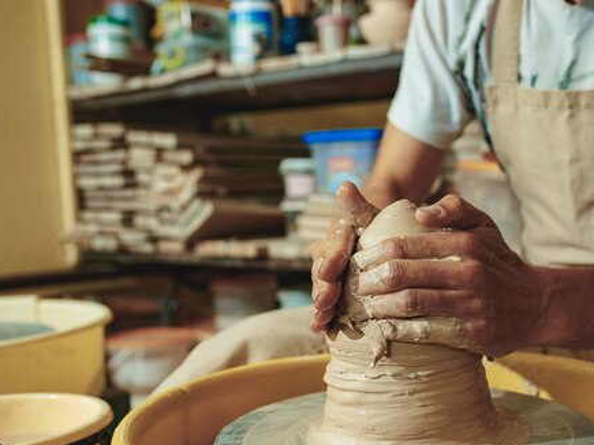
Whats the length of the white plastic jar at pixel (108,45)

0.14 metres.

